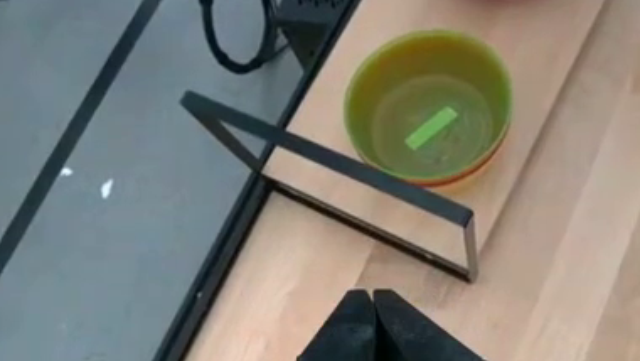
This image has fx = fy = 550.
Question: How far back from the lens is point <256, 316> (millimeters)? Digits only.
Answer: 480

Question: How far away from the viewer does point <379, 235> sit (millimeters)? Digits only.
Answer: 475

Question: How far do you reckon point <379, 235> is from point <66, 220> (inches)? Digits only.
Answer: 54.7

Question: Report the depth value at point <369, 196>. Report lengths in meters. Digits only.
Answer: 0.452

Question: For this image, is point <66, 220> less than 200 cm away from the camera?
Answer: yes

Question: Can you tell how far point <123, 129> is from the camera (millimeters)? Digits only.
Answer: 1674

